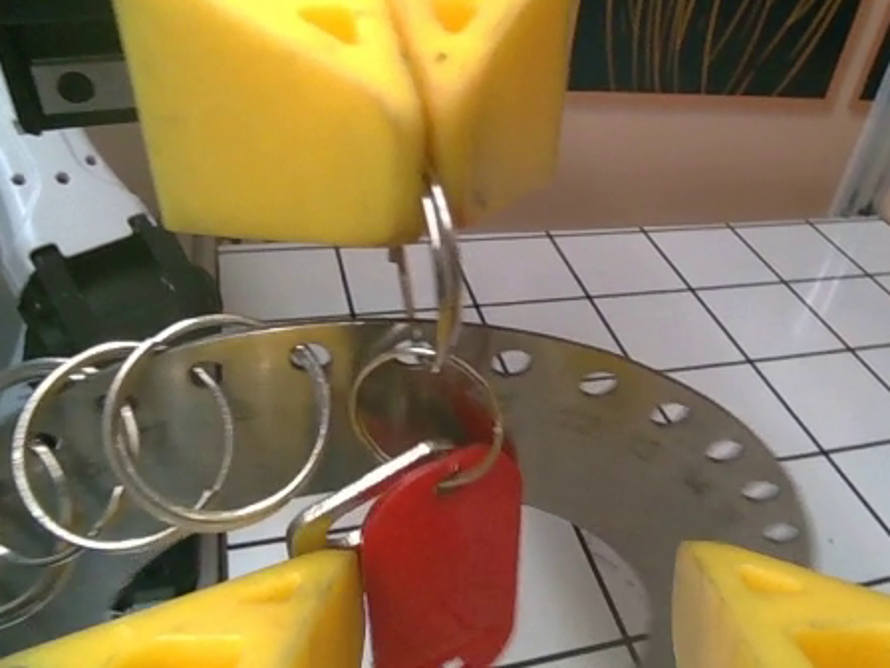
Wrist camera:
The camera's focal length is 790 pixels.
<question>By how much, and which way, is the red key near (442, 579) off to the side of the gripper?</question>
<answer>left: 0.009 meters</answer>
<question>What's the distance to the red key near (442, 579) from the camera position?</question>
<answer>~0.099 meters</answer>
